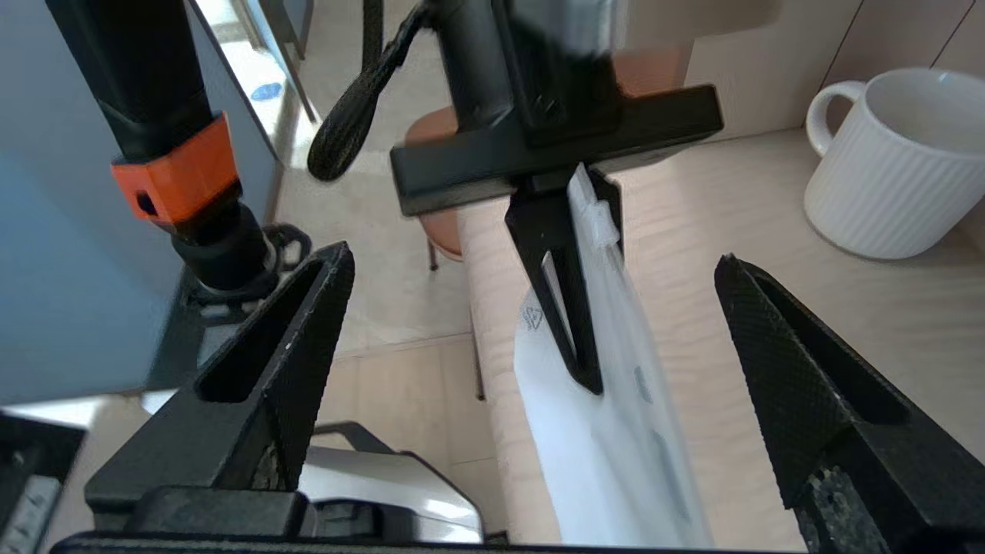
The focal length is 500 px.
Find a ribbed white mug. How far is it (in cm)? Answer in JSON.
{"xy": [893, 161], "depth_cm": 29.9}
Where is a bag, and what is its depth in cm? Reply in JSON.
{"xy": [607, 438], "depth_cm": 16.5}
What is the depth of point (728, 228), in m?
0.38
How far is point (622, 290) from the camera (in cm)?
13.3
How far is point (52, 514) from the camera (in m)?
0.22
